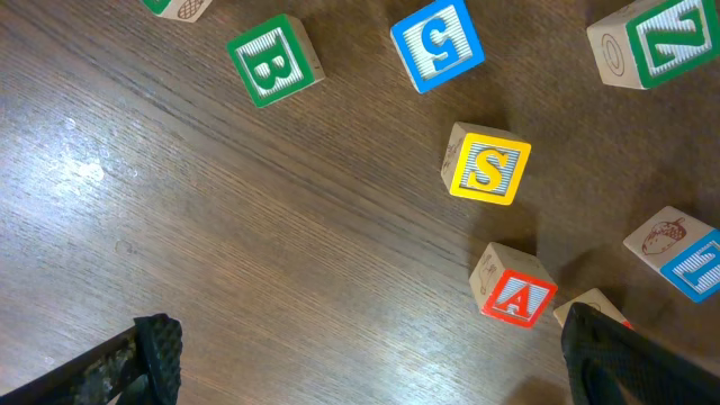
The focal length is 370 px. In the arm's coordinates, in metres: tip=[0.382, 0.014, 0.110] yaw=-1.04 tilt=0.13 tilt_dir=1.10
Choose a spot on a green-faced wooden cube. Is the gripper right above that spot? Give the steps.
Green-faced wooden cube: at (656, 38)
Spot straight below the gripper: (374, 192)
Offset right in the image ~ 0.109 m
Offset up in the image ~ 0.077 m
Image right, in the arm's axes = (cos(yaw), sin(yaw)) = (cos(-1.04), sin(-1.04)) = (0.506, -0.862)
Image up, in the arm's axes = (-sin(yaw), cos(yaw)) = (0.862, 0.506)
Move = offset right * image right + offset up * image up = 0.109 * (0.506, -0.862) + 0.077 * (0.862, 0.506) = (0.122, -0.055) m
Goal = tip + move = (0.382, 0.014) + (0.122, -0.055) = (0.504, -0.041) m
Distance to move = sqrt(0.122**2 + (-0.055)**2) = 0.134 m
Lined up (within 0.02 m)? 0.134 >= 0.02, so no
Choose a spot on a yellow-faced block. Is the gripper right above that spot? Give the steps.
Yellow-faced block: at (488, 153)
Spot straight below the gripper: (374, 192)
Offset right in the image ~ 0.051 m
Offset up in the image ~ 0.030 m
Image right, in the arm's axes = (cos(yaw), sin(yaw)) = (cos(-1.04), sin(-1.04)) = (0.506, -0.862)
Image up, in the arm's axes = (-sin(yaw), cos(yaw)) = (0.862, 0.506)
Move = offset right * image right + offset up * image up = 0.051 * (0.506, -0.862) + 0.030 * (0.862, 0.506) = (0.052, -0.029) m
Goal = tip + move = (0.382, 0.014) + (0.052, -0.029) = (0.434, -0.015) m
Distance to move = sqrt(0.052**2 + (-0.029)**2) = 0.060 m
Lined up (within 0.02 m)? 0.060 >= 0.02, so no
